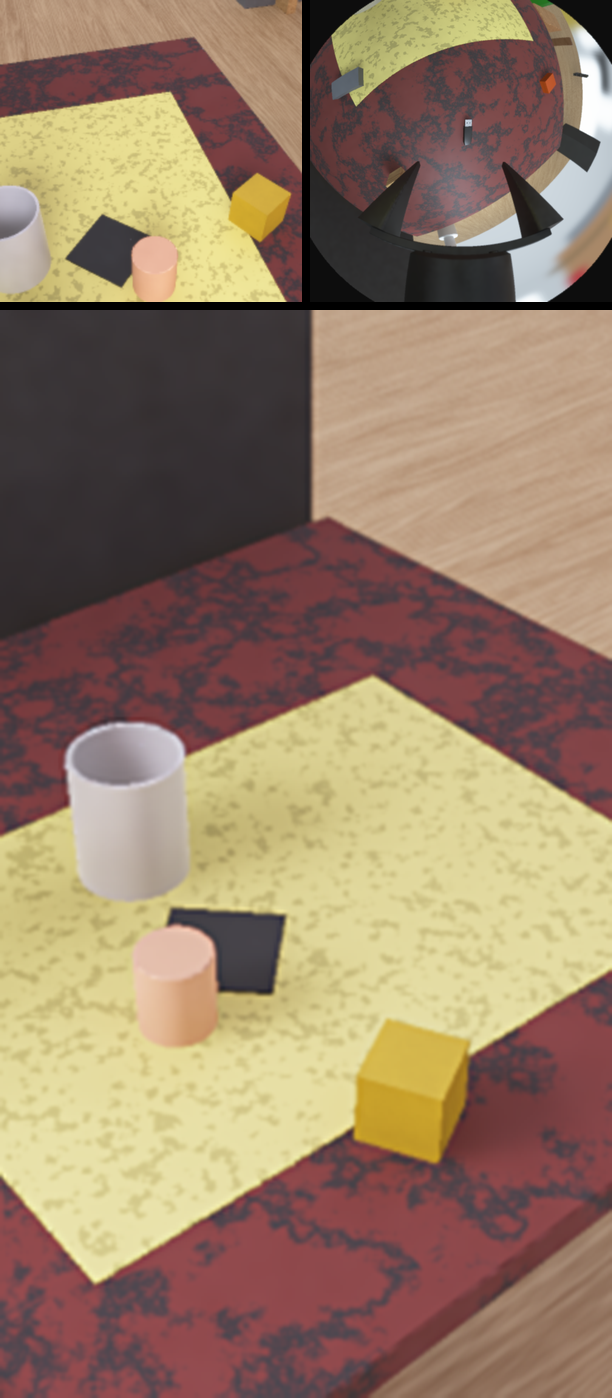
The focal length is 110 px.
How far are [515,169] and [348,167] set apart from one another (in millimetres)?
439

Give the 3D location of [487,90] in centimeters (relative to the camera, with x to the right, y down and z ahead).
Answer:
(4.6, -10.5, 16.3)

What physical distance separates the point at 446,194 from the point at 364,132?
8.98 inches

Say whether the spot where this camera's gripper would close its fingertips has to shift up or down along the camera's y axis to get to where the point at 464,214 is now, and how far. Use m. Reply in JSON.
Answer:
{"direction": "down", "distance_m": 0.212}

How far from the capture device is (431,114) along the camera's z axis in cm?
15.7

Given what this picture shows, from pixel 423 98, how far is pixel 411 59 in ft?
0.216

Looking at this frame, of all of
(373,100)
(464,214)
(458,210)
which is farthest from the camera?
(464,214)

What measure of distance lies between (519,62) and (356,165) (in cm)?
39.5

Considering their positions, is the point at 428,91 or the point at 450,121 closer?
the point at 428,91

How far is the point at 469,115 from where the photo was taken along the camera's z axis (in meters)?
0.177

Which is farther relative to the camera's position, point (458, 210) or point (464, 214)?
point (464, 214)

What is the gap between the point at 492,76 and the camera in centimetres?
15.2

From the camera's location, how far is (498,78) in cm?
15.7

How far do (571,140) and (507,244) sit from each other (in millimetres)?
2611

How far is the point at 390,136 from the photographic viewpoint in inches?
5.92

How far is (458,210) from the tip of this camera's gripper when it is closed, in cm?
26.3

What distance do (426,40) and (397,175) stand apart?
0.741ft

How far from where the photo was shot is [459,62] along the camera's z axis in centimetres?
12.8

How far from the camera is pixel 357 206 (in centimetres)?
18.6

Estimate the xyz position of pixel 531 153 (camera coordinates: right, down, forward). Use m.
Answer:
(0.217, 0.006, 0.287)

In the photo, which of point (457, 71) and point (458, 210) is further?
point (458, 210)

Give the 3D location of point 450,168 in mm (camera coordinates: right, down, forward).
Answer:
(-20, 36, 218)

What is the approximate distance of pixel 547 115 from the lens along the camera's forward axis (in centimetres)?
23.9

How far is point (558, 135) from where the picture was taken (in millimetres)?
314

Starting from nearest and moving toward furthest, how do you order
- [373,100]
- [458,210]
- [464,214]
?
[373,100], [458,210], [464,214]

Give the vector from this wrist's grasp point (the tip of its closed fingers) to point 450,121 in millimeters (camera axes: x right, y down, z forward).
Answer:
(-17, -63, 56)
